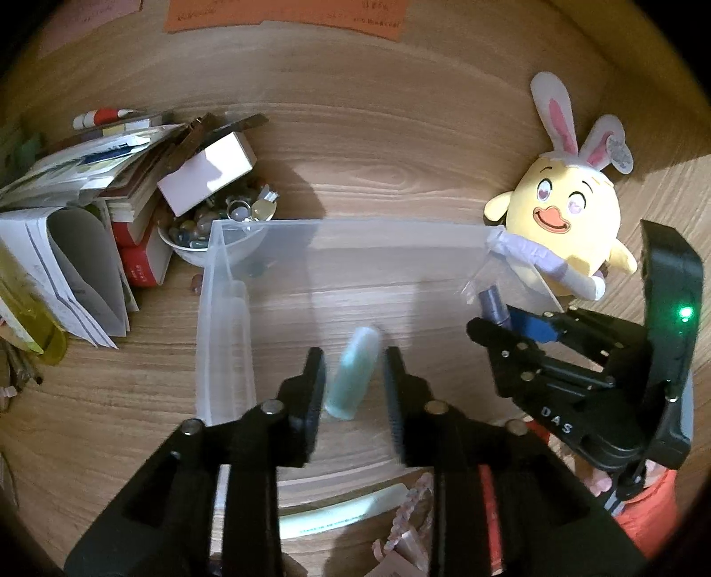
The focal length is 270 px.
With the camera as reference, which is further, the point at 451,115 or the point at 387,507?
the point at 451,115

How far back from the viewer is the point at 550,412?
0.310 ft

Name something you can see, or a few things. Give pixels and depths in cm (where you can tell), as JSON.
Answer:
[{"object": "wooden desk", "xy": [378, 147], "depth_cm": 25.8}, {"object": "clear bin", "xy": [222, 311]}]

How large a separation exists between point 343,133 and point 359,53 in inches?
3.37

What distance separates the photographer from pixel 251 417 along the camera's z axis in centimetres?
7.1

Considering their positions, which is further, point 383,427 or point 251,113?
point 251,113

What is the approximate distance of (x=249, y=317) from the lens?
8.11 inches

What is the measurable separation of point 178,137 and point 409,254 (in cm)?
22.1

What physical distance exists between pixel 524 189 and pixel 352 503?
0.362m

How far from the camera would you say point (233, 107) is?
0.189 m

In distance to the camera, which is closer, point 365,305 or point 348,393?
point 348,393

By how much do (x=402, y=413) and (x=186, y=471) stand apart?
0.212ft

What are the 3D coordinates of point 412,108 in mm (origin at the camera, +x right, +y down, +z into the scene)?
(58, -180, 228)

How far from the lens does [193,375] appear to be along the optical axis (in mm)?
167

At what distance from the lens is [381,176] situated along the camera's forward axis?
0.286 m

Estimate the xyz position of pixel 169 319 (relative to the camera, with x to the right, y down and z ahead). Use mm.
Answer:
(-155, 27, 190)

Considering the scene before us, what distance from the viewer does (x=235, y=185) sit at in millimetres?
210

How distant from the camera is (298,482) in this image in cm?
13.7
